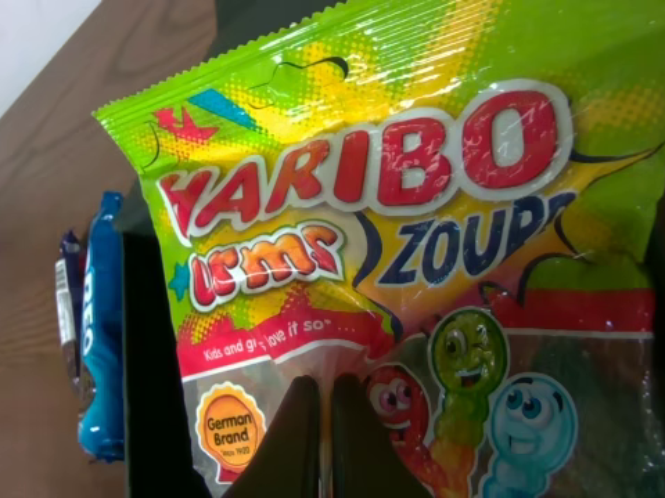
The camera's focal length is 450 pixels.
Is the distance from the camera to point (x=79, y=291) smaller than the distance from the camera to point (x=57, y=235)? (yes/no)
yes

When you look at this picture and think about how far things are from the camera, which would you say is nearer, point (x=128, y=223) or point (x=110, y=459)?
point (x=128, y=223)

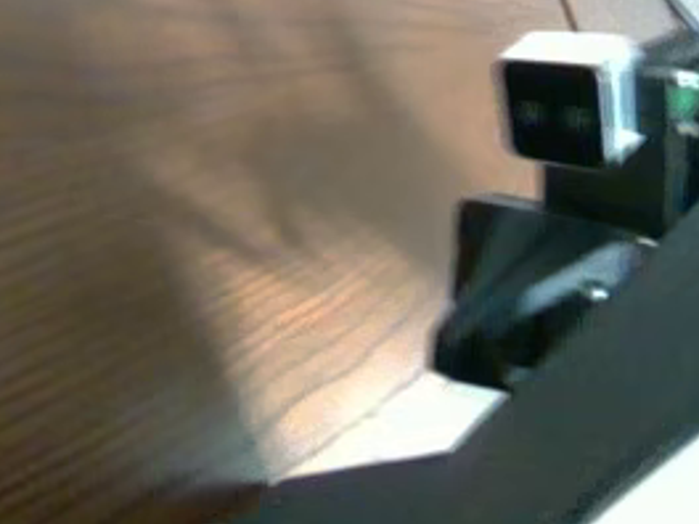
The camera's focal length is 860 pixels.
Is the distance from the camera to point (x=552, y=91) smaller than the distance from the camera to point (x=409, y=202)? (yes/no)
yes

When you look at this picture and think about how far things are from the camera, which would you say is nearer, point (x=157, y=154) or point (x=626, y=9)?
point (x=157, y=154)

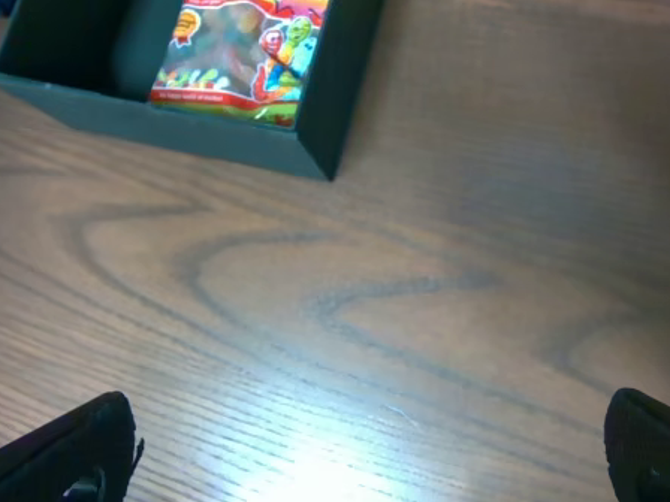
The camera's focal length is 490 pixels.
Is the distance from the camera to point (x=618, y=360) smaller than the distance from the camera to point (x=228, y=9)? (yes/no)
yes

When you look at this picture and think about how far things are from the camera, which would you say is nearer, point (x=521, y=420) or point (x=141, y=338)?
point (x=521, y=420)

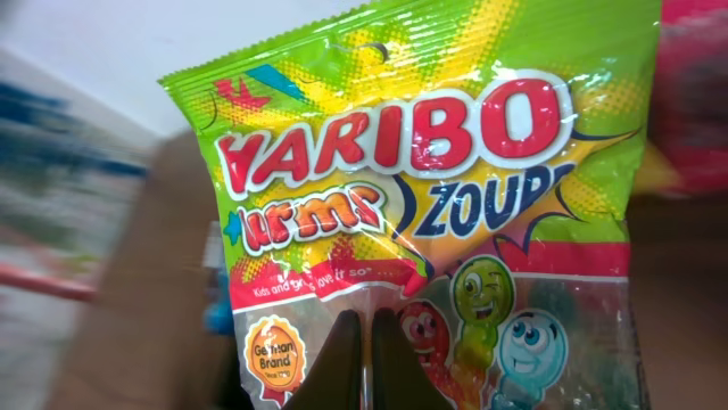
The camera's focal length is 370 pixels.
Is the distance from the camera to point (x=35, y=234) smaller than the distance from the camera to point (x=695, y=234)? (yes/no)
no

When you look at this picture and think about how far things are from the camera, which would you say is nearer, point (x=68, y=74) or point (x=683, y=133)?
point (x=683, y=133)

